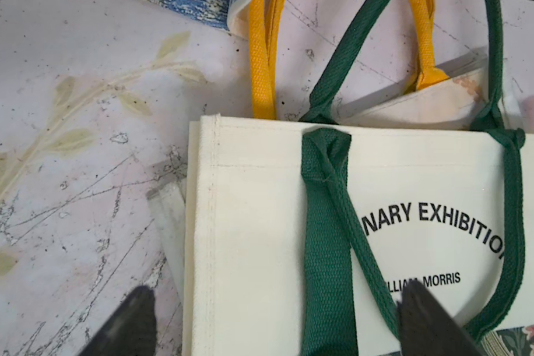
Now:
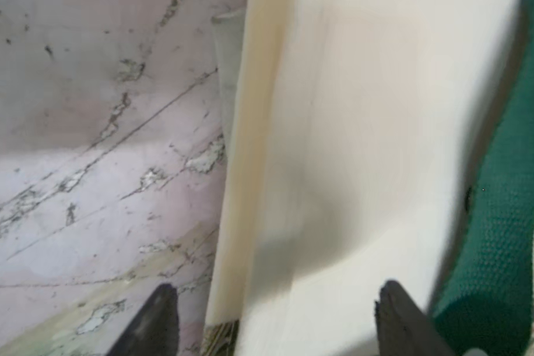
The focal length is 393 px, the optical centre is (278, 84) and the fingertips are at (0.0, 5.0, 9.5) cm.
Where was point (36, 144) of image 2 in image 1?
[64, 298]
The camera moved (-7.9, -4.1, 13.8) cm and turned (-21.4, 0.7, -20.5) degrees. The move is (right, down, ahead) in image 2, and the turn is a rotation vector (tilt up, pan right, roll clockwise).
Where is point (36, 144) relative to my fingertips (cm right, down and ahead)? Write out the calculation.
Same point in image 1: (64, 298)
Lens distortion: small, but non-square pixels can throw off triangulation
Depth by eye ~ 11.7 cm
Right of the camera = (x - centre x) * depth / focal length = (36 - 278) * 11.7 / 393 = -7.2 cm
Down from the camera = (y - centre y) * depth / focal length = (144 - 84) * 11.7 / 393 = 1.8 cm
Offset = (right, down, depth) - fingertips = (-7.2, 1.8, 11.7) - (0.0, 5.0, 9.5) = (-7.2, -3.2, 2.2) cm
Between the fingers? no
